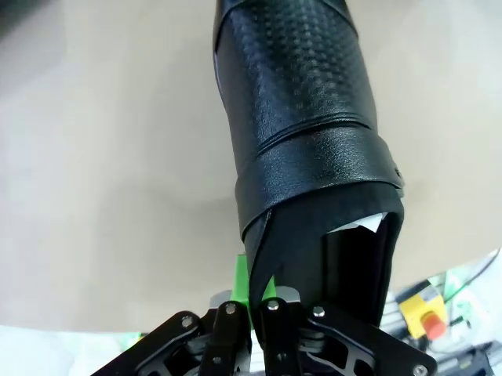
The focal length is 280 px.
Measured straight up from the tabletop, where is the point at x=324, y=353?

16.0 centimeters.

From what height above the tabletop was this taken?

22.9 centimeters.

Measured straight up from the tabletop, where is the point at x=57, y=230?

0.0 centimeters.

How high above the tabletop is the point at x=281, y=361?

17.4 centimeters.

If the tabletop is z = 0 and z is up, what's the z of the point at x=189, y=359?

16.0 centimeters.

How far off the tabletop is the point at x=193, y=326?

15.5 centimeters.

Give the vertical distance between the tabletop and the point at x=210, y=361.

17.3 centimeters.

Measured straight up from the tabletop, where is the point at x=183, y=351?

16.1 centimeters.

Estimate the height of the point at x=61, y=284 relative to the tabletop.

0.0 centimeters.

